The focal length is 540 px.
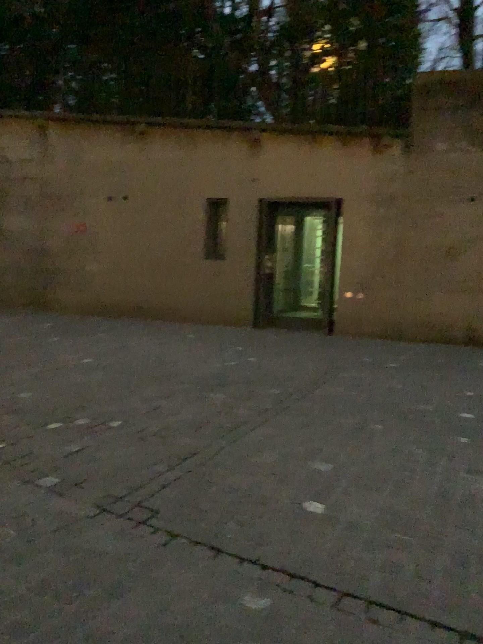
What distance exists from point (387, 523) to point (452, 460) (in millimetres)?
955

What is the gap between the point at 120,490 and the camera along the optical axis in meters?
2.70

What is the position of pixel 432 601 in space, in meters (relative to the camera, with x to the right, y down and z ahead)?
(0.70, 1.05, 1.96)

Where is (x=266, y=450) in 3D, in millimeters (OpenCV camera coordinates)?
(160, 828, 3283)

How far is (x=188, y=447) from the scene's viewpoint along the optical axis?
330cm

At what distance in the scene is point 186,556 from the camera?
2.16 meters

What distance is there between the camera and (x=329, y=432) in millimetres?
3594

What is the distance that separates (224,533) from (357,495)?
77cm

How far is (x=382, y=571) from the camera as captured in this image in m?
2.12

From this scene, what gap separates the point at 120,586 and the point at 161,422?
1.82 metres

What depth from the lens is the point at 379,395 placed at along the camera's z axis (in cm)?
443

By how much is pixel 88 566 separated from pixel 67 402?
220 centimetres

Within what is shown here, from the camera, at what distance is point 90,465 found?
2973mm

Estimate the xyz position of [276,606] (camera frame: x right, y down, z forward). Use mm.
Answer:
(127, 1022, 1883)

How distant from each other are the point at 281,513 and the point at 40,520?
43.0 inches

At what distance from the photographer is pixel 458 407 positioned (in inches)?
165

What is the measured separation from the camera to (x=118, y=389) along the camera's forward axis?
4469 mm
